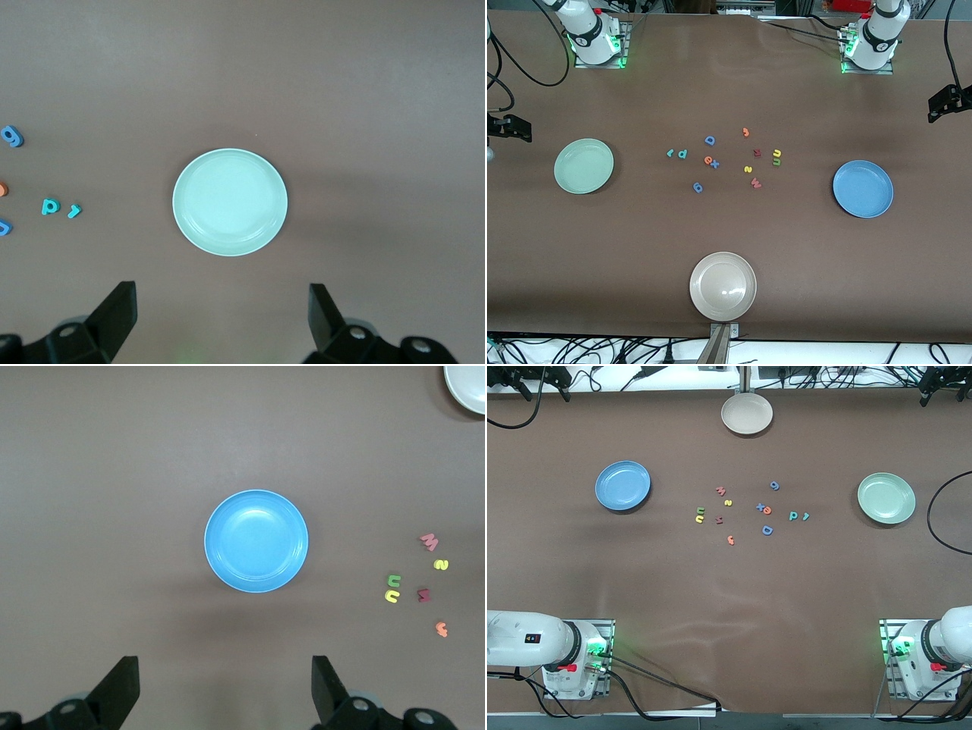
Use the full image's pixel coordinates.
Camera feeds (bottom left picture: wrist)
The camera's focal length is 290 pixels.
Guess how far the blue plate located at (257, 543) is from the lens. approximately 57.8 cm
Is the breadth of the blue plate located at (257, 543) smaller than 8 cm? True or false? false
